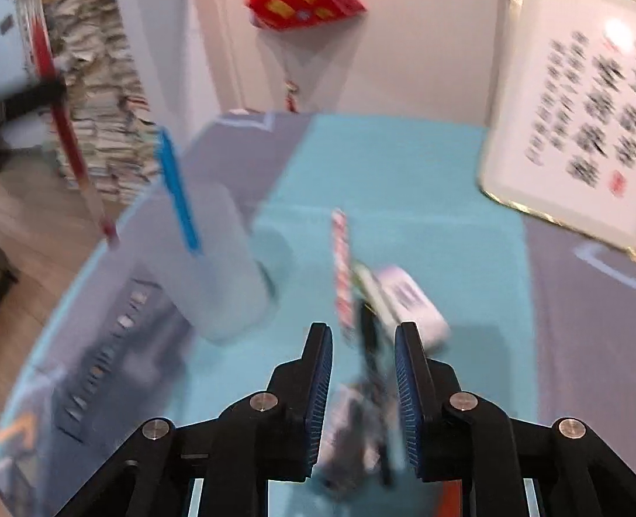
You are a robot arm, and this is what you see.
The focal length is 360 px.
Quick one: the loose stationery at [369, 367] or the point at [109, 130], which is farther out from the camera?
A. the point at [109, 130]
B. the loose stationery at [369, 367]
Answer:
A
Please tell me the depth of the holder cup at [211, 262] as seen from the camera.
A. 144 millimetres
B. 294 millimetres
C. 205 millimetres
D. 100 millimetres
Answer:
C
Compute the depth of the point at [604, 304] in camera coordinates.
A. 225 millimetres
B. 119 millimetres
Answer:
A
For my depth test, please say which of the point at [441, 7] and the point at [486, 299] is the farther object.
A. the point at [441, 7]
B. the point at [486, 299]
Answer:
A
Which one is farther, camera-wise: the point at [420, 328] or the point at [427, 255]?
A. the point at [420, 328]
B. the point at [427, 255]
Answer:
B
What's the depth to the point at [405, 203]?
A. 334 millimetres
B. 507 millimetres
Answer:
A
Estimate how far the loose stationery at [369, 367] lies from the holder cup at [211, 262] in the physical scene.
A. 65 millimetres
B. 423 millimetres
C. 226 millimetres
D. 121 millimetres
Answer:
D
